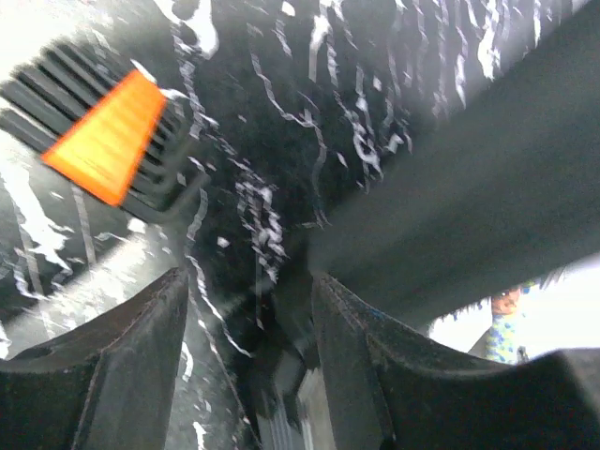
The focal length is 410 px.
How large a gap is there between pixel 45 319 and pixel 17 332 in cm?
1.1

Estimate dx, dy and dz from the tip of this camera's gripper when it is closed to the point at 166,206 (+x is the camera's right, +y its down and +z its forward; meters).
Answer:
(-0.042, -0.027, 0.032)

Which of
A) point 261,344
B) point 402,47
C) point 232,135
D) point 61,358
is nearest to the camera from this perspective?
point 61,358

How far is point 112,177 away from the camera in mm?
152

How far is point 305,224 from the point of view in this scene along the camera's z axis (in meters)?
0.254

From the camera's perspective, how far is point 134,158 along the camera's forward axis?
0.158 m

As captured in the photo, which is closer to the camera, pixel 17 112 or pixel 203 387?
pixel 17 112

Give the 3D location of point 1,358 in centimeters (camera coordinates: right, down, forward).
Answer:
(-11.4, 5.1, 14.2)

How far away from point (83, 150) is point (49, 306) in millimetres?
64

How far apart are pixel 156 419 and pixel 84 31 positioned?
0.138 meters

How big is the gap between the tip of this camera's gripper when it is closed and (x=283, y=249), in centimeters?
9.6

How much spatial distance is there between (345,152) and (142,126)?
145 millimetres

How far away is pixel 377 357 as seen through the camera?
0.242 ft

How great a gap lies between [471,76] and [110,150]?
0.335m

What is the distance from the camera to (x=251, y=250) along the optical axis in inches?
8.88

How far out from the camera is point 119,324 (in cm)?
8.6

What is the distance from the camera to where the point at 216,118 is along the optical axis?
0.632 feet

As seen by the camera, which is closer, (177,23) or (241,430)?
(177,23)

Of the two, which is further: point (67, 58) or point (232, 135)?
point (232, 135)

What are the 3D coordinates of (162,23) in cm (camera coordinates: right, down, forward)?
(-5.8, -8.5, 16.5)

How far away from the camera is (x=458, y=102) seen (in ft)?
1.211

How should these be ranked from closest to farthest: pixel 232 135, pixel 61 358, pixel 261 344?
pixel 61 358 → pixel 232 135 → pixel 261 344

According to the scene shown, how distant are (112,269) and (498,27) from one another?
40.4cm

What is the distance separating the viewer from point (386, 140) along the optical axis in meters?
0.300

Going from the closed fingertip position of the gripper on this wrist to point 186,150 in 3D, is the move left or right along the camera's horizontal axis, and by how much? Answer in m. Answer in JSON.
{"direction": "left", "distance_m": 0.032}

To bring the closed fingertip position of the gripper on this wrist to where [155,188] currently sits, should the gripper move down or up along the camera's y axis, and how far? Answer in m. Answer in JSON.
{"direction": "up", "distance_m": 0.035}

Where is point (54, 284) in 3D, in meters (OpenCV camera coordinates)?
(-0.098, 0.024, 0.151)
